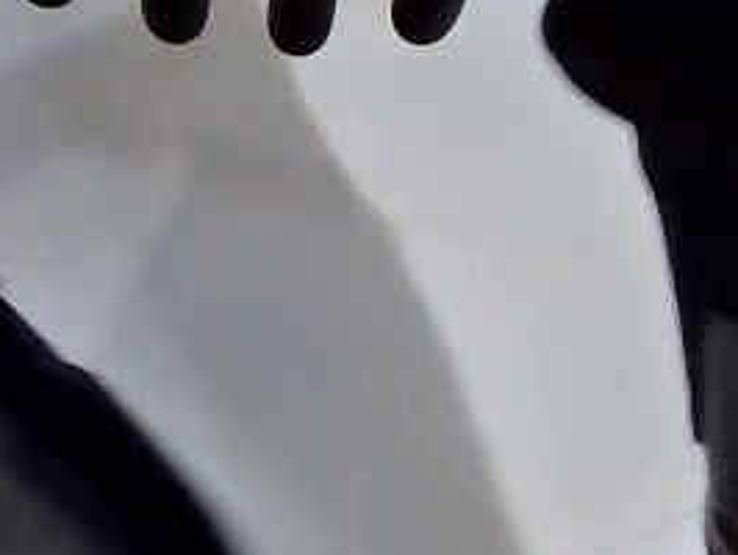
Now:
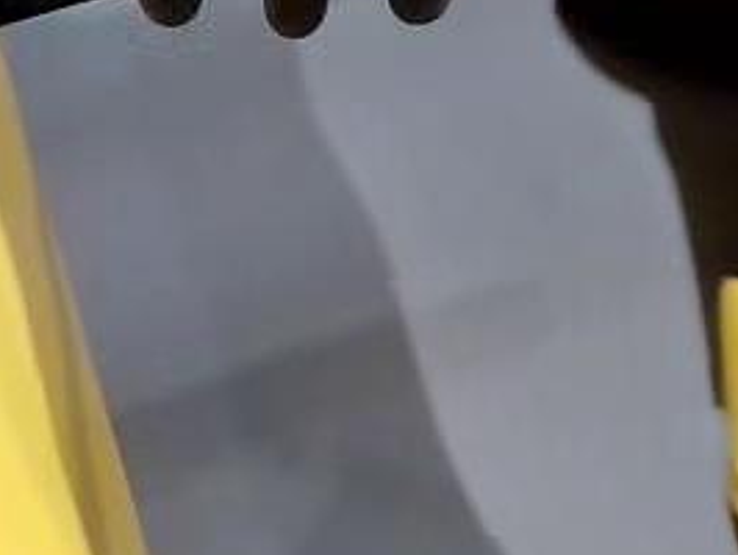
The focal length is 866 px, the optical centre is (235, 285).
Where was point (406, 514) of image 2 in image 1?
[265, 204]
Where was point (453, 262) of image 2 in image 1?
out of view
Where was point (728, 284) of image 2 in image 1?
on the gripper
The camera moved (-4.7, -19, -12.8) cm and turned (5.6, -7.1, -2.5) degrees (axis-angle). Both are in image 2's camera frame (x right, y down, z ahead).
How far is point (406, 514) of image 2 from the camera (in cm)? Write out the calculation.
Match in image 1: (265, 204)
Lens distortion: small
With the camera's turn undone = (265, 204) rotated by (-5.6, 7.1, 2.5) degrees = (375, 292)
Parallax in y = 292 - 514 = -222 px
Pixels from centre = 292 - 285 = 7 px
Depth = (focal length × move down - pixels from centre × move ahead) / parallax = (866 × (-19) - 7 × (-12.8)) / (-222) = (-16454 - (-89.6)) / (-222) = -16364.4 / (-222) = 73.7 cm
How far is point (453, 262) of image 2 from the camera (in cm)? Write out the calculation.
Match in image 1: out of view, so can't triangulate
Estimated depth ≈ 78.3 cm
